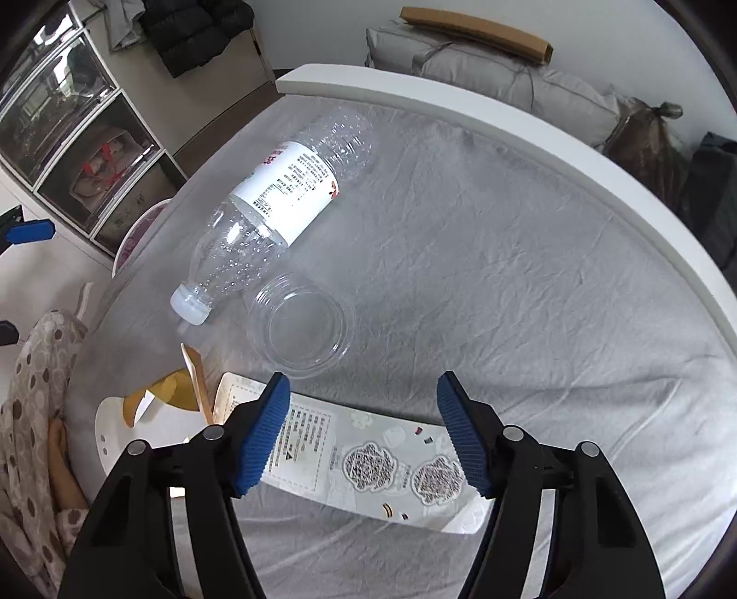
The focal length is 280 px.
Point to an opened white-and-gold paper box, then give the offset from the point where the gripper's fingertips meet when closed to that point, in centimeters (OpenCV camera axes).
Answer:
[137,414], offset (-17.5, 4.6, 2.7)

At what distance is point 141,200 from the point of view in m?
0.73

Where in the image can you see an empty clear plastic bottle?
(276, 207)

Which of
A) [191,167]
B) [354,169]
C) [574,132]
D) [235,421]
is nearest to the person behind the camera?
[235,421]

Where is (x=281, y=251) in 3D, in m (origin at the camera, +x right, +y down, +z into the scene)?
(-0.059, -0.041, 0.196)

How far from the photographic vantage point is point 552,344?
0.533 ft

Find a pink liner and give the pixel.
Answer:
[137, 230]

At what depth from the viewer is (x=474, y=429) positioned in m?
0.08

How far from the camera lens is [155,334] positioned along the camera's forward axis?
0.21 meters

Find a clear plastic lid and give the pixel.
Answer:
[300,330]

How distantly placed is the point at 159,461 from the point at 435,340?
16.2 cm

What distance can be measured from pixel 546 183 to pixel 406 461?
25.4 cm

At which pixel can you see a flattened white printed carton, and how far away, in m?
(368, 460), 0.154 m

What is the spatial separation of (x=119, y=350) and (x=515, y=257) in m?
0.37

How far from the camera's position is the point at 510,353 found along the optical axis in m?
0.17

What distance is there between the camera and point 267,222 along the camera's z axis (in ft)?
0.57

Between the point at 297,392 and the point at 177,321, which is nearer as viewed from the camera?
the point at 297,392

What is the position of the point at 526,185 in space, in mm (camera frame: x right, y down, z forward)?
(145, -109, 204)

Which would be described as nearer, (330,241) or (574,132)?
(330,241)

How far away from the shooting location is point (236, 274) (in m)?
0.18

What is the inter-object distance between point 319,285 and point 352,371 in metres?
0.07

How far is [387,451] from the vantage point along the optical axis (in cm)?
15.4
